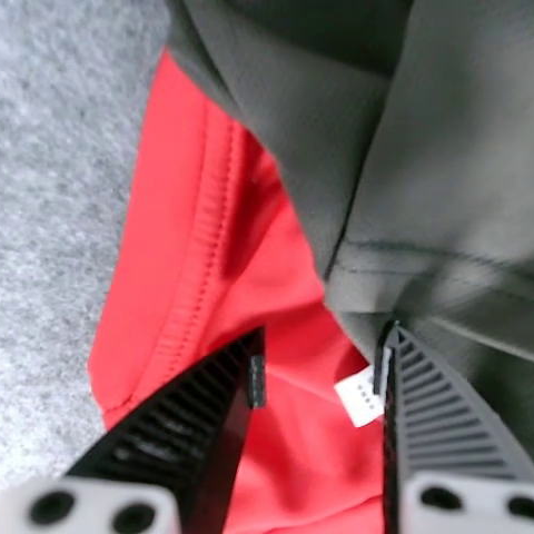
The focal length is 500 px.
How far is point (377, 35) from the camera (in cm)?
11.3
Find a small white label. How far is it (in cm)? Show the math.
Position in the image: (358, 398)
Endpoints: (352, 375), (375, 420)
Apparent size = sqrt((375 - 352)^2 + (420 - 375)^2) = 51 px
True size ≈ 1.5 cm
Distance = focal length * true size / apparent size = 500 * 1.5 / 51 = 14.7 cm
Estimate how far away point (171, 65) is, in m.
0.12
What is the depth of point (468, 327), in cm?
12.7
